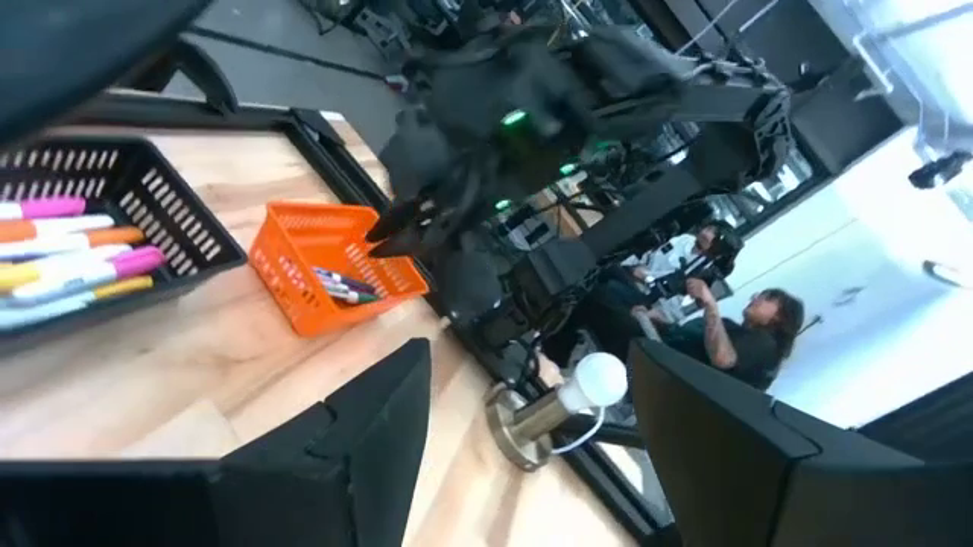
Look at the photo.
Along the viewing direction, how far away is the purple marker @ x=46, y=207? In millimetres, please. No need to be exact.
294 mm, roughly.
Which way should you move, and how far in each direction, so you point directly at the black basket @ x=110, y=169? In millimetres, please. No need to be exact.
The offset is 264 mm left and 13 mm up.
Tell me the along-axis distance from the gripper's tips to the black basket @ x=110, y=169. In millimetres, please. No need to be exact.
The black basket @ x=110, y=169 is 233 mm ahead.
